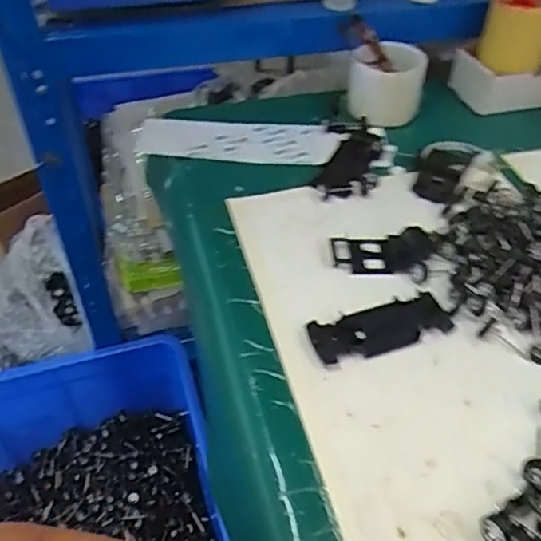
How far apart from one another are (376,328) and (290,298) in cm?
7.9

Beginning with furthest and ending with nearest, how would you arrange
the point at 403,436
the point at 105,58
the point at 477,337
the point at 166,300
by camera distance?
the point at 166,300 → the point at 105,58 → the point at 477,337 → the point at 403,436

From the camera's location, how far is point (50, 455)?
1.087m

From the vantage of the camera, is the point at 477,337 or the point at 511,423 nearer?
the point at 511,423

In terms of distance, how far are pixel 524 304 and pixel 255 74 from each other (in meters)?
0.700

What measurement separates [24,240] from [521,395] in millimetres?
1080

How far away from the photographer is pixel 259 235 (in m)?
0.560

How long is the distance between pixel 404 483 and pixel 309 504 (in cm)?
6.9

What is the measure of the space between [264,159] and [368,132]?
135 millimetres

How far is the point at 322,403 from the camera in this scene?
435 millimetres

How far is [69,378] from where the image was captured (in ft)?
3.293

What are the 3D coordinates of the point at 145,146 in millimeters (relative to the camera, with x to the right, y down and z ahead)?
(-146, -145, 657)

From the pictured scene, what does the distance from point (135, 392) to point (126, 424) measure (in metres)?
0.068

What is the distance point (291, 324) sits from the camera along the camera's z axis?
476 mm

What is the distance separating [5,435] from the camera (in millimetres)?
1043

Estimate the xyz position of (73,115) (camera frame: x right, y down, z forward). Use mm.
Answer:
(-276, -217, 785)

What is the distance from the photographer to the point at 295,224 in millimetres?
576

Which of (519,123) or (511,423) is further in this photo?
(519,123)

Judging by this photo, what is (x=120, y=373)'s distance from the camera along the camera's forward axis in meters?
1.032

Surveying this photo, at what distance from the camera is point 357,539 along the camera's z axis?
1.201 ft

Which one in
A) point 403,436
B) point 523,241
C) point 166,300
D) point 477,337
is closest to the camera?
point 403,436

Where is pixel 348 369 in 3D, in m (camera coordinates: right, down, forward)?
(0.063, 0.080, 0.457)

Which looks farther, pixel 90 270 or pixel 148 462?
pixel 148 462
